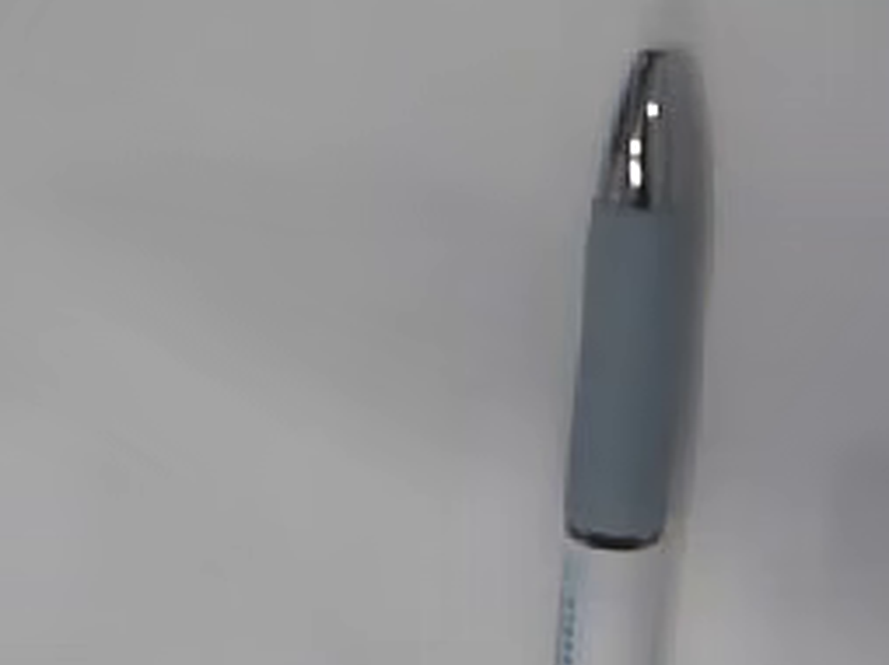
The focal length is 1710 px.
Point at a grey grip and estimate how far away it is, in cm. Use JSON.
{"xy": [631, 386], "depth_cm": 18.9}
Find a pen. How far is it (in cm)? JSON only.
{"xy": [642, 274], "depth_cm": 18.5}
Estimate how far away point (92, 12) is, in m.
0.203
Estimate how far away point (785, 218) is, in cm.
18.8
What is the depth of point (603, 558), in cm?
19.6
